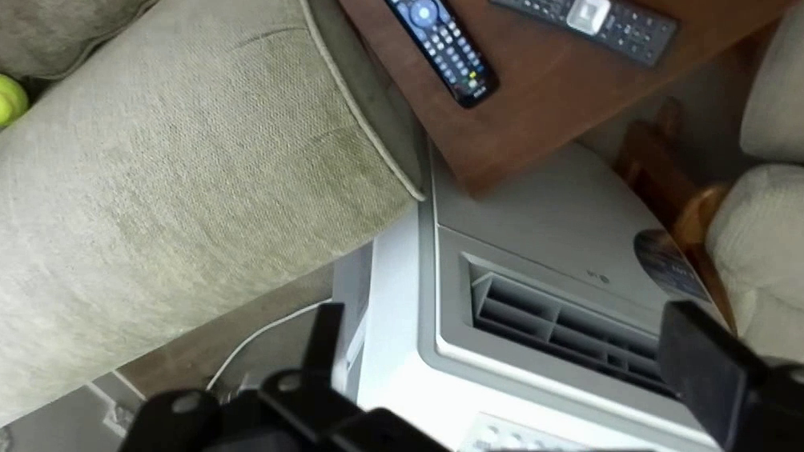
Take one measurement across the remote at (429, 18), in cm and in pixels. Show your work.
Physical size ≈ 4.5 cm
Edge pixels: (408, 34), (447, 6)
Apparent size = sqrt((447 - 408)^2 + (34 - 6)^2) = 48 px
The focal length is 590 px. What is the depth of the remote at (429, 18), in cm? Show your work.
Distance from the camera = focal length * physical size / apparent size = 590 * 4.5 / 48 = 55.3 cm
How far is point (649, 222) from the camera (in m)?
0.957
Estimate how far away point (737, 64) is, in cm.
114.4
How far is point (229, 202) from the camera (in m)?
0.551
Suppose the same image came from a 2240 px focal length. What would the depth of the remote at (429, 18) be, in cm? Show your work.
Distance from the camera = focal length * physical size / apparent size = 2240 * 4.5 / 48 = 210.0 cm
